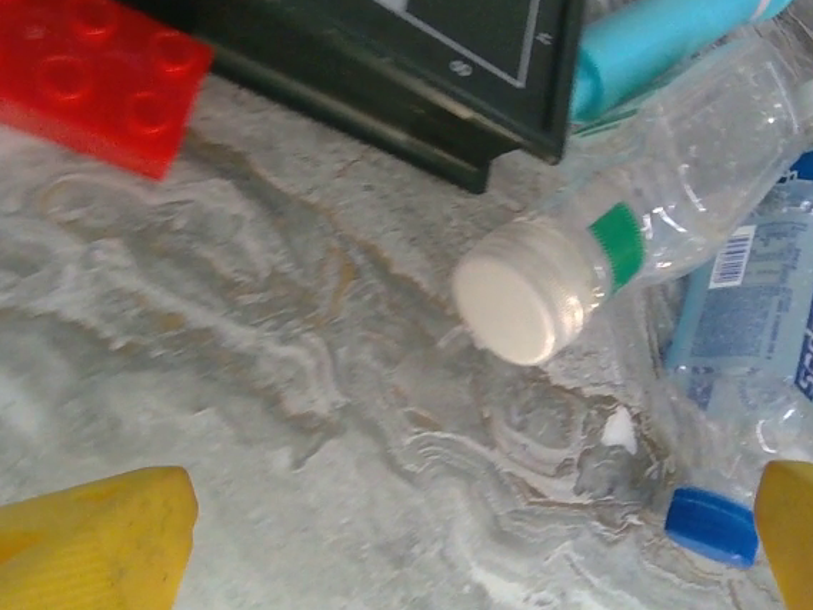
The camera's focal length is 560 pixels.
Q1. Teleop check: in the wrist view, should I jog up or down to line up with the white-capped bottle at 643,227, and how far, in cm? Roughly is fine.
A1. 1 cm up

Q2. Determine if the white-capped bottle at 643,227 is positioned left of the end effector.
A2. No

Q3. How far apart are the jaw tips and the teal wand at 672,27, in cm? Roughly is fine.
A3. 21 cm

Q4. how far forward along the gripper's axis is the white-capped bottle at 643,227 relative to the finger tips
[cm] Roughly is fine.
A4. 10 cm

